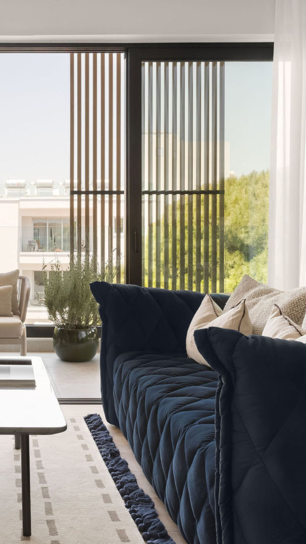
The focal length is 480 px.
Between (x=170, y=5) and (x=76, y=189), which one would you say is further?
(x=76, y=189)

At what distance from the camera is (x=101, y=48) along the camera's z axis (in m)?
4.05

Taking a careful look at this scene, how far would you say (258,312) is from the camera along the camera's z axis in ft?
7.45

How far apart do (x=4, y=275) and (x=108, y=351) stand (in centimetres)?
209

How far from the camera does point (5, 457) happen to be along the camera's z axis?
2.32 meters

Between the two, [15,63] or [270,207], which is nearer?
[270,207]

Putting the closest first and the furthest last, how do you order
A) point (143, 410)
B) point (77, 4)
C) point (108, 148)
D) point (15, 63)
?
point (143, 410) → point (77, 4) → point (108, 148) → point (15, 63)

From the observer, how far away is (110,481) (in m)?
2.10

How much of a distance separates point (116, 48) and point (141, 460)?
3.35m

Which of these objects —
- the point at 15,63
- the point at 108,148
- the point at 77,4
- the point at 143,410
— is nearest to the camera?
the point at 143,410

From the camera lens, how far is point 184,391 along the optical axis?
76.1 inches

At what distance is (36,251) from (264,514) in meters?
4.40

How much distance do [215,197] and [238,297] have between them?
1.67 metres

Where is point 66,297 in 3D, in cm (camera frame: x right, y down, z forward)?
(-84, 25, 469)

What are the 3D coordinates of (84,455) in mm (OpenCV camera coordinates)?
(-339, 905, 2387)

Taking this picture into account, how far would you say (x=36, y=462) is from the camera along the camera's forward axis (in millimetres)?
2266

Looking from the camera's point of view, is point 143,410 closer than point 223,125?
Yes

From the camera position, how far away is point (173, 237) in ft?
13.5

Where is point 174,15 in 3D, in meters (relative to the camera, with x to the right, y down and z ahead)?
(0.18, -2.07, 3.90)

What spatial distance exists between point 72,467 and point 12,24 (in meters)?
3.39

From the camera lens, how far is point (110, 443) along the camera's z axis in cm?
253

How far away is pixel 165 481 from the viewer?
173cm

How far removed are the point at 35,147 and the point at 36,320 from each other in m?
3.43
